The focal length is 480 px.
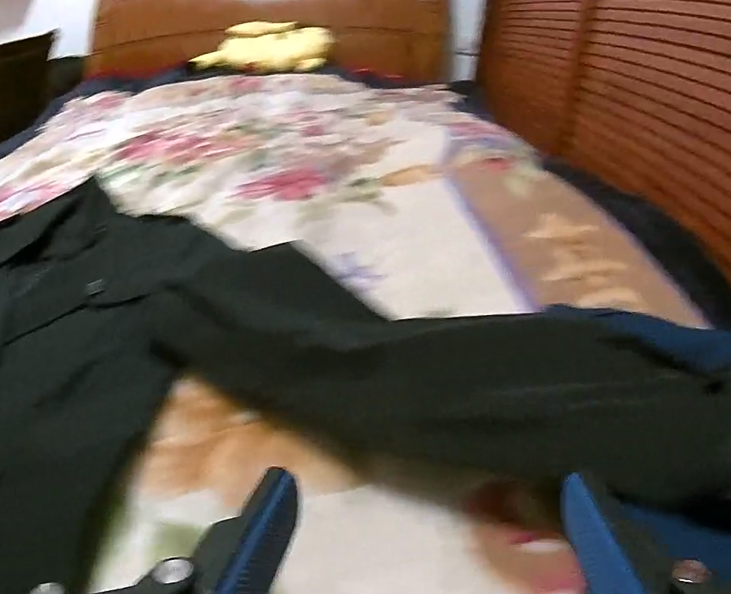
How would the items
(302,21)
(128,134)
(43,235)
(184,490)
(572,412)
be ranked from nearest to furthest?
(572,412) < (184,490) < (43,235) < (128,134) < (302,21)

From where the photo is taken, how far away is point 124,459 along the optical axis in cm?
26.4

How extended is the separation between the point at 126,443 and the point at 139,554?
77mm

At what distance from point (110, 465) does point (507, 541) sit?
0.23 meters

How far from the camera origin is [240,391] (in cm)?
30.3

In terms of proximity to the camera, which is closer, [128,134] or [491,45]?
[128,134]

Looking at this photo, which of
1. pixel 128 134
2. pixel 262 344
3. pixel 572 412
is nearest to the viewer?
pixel 572 412

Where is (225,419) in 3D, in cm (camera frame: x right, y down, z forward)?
(-9.0, 7.4, 29.7)

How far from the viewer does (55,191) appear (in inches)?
33.38

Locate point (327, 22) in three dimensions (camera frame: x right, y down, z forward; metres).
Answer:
(-0.182, -1.081, 1.715)

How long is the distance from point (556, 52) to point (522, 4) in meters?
0.34

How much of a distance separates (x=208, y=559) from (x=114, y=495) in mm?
213

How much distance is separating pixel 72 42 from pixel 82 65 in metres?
0.16

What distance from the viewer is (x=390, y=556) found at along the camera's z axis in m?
0.21

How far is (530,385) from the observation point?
0.761 feet

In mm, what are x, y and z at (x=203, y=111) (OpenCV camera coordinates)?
(-482, -547, 1317)

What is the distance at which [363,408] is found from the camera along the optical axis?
25.6 cm

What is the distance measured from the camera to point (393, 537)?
0.22 meters

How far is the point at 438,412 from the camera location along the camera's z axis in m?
0.24

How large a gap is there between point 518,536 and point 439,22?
1981 mm

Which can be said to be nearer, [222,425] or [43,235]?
[222,425]

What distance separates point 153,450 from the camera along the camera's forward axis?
273 millimetres
